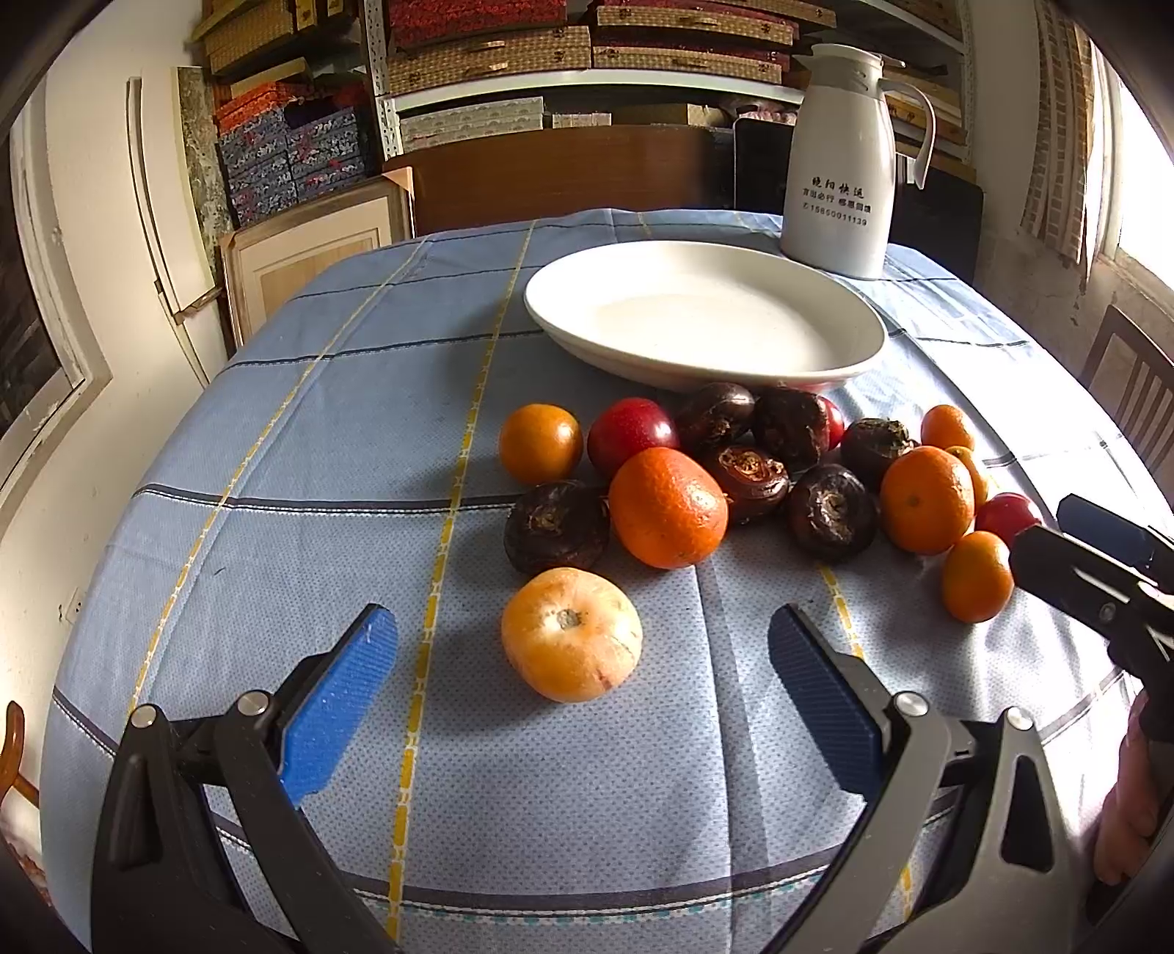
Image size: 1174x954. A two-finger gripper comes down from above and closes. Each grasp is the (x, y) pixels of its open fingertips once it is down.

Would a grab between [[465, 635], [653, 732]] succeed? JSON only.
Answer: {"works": true}

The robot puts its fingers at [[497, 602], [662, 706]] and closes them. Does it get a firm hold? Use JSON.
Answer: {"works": true}

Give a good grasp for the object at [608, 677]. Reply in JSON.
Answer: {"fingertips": [[478, 666], [668, 636]]}

